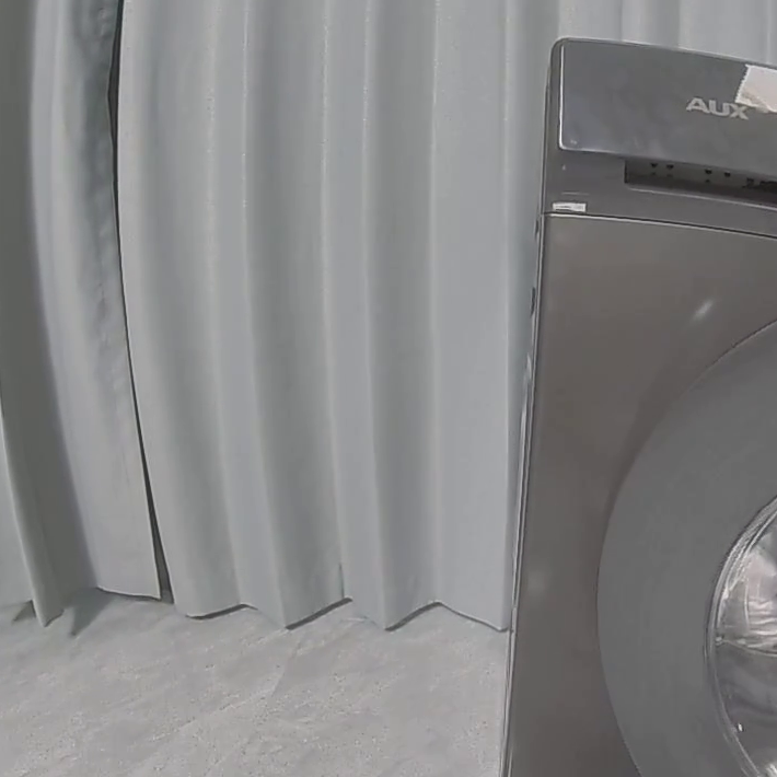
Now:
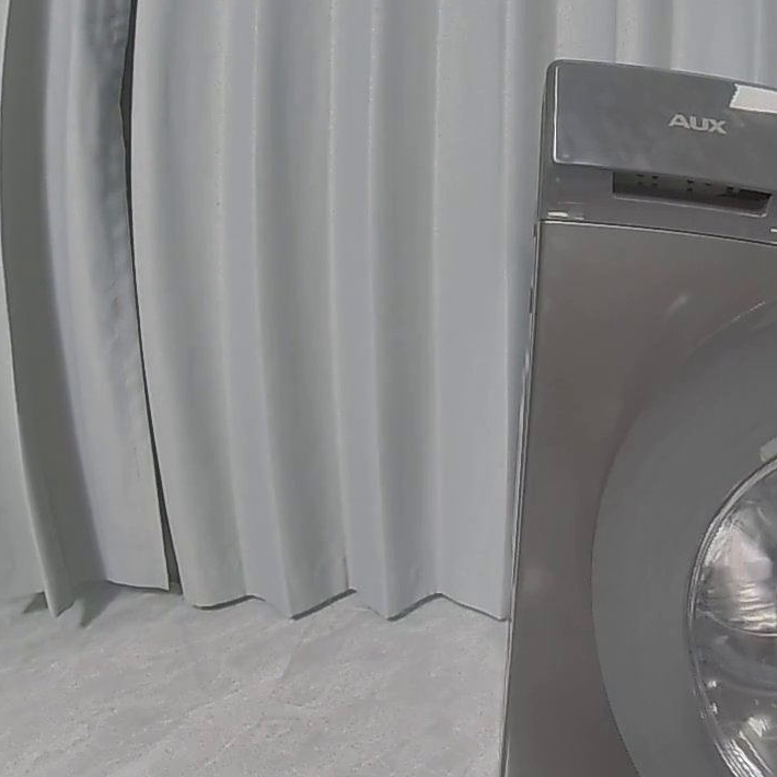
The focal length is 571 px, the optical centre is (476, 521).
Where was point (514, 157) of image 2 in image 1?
[515, 151]
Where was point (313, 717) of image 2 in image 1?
[307, 733]
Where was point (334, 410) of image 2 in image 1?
[329, 414]
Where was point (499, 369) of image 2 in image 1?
[500, 372]
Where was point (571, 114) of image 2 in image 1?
[579, 97]
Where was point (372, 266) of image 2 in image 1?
[368, 264]
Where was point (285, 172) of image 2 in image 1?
[277, 167]
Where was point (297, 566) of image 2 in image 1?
[291, 574]
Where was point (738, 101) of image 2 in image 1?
[750, 87]
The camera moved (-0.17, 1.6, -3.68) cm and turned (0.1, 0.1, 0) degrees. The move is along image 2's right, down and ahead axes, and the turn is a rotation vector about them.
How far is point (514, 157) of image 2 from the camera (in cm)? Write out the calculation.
In image 1: (515, 151)
Lens distortion: too large to triangulate
Depth by eye ~ 79.5 cm
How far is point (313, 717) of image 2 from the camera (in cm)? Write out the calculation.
In image 1: (307, 733)
Lens distortion: too large to triangulate
Depth by eye ~ 88.8 cm
